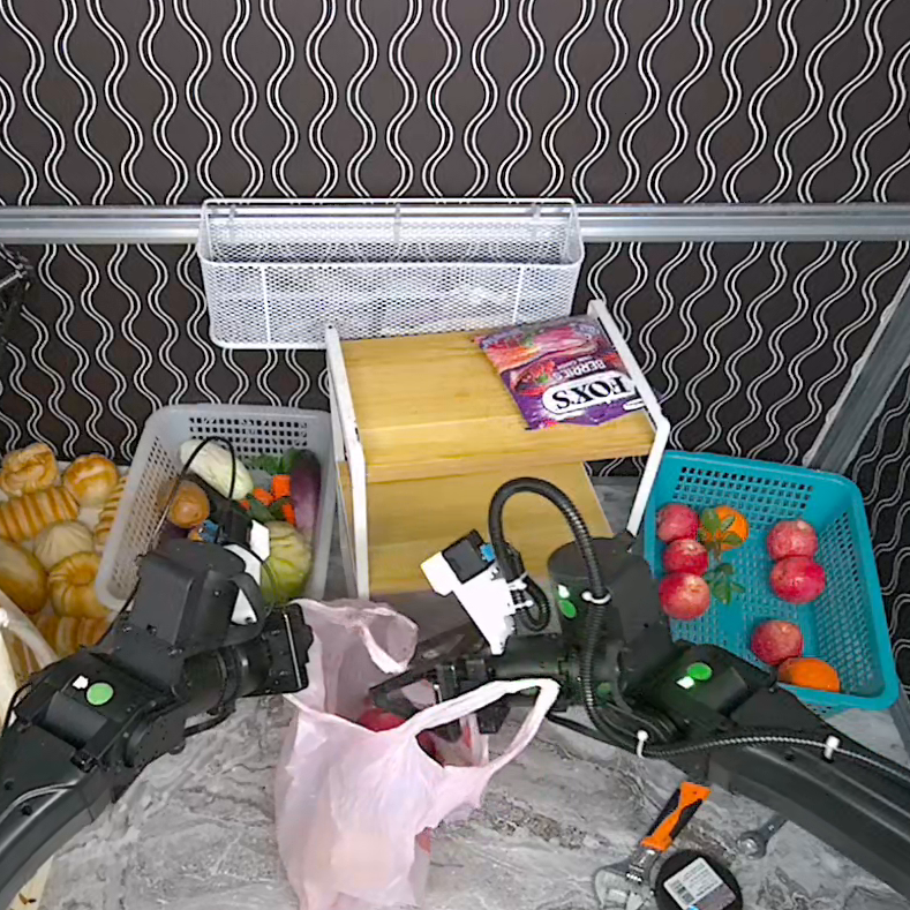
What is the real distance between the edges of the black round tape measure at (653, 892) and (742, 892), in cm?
8.8
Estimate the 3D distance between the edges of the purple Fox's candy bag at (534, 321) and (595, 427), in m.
0.133
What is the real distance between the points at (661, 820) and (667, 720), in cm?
39.7
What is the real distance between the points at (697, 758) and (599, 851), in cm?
38.7
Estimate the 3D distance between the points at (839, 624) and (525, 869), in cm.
47.8
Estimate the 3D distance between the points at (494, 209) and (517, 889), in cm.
73.6
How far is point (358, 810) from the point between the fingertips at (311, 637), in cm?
15.5
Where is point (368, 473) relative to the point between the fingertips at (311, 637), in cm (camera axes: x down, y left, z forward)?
-14.6, -5.0, 1.1
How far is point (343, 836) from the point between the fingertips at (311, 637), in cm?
17.1
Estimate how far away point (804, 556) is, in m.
1.091
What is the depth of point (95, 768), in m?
0.493
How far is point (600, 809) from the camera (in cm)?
92.9
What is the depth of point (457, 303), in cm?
97.2
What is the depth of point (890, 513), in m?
1.094
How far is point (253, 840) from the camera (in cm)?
90.4
